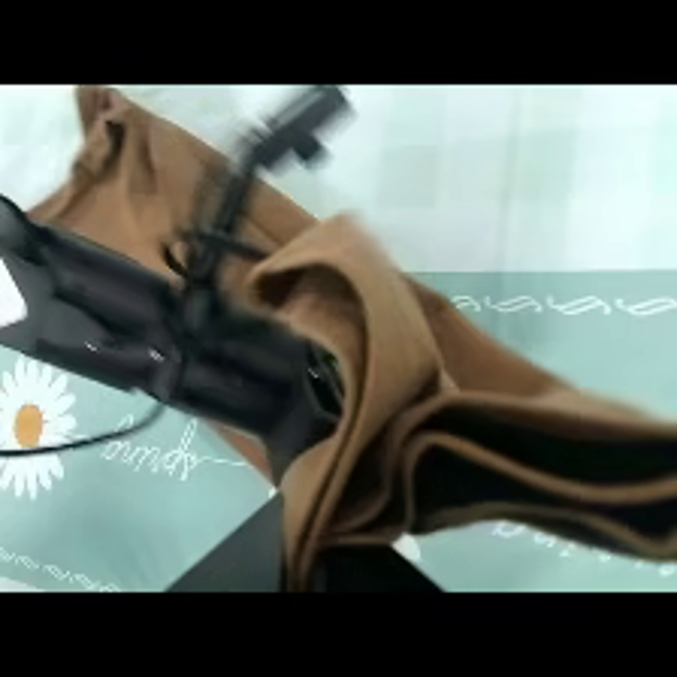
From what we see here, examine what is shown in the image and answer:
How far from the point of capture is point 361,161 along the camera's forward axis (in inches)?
17.50

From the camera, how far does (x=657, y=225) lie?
0.352 m

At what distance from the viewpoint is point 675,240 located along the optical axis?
348 mm

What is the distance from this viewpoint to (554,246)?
1.243 ft

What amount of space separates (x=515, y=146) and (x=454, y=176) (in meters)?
0.037

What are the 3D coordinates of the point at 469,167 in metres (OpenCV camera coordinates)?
(0.103, -0.122, 0.406)

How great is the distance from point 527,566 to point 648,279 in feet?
0.536

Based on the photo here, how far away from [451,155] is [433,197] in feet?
0.086

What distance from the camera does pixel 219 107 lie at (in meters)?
0.509

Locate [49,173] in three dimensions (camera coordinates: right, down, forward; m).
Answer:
(-0.209, -0.174, 0.595)

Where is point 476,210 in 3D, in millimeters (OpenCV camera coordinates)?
(106, -97, 403)

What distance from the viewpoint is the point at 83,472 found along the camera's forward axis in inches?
22.68

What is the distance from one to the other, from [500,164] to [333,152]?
0.367ft

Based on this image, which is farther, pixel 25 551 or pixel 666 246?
pixel 25 551

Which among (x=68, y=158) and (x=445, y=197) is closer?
(x=445, y=197)

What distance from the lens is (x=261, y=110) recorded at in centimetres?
48.8

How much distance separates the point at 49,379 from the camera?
59.9cm

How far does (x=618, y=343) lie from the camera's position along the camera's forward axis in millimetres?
359

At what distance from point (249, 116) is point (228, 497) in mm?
271

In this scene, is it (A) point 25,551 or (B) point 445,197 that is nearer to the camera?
(B) point 445,197
